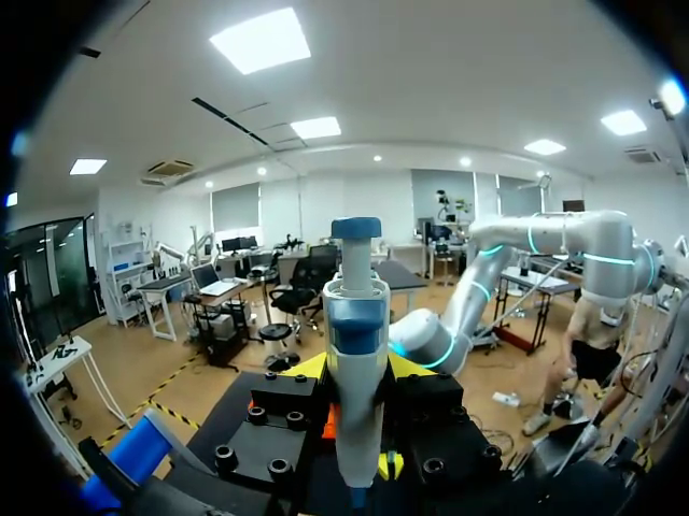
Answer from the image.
(1) Is pixel (188, 398) farther from the camera than pixel (435, 224), or is it the other way around?
Solution: Pixel (435, 224).
(2) Is pixel (516, 285) farther from the camera than pixel (183, 396), or is it the other way around?
Solution: Pixel (516, 285).
(3) Is pixel (266, 235) farther from the camera than pixel (493, 139), or is it the other way around?
Solution: Pixel (266, 235).
(4) please estimate depth for pixel (394, 118)
[meters]
Solution: 2.44 m.
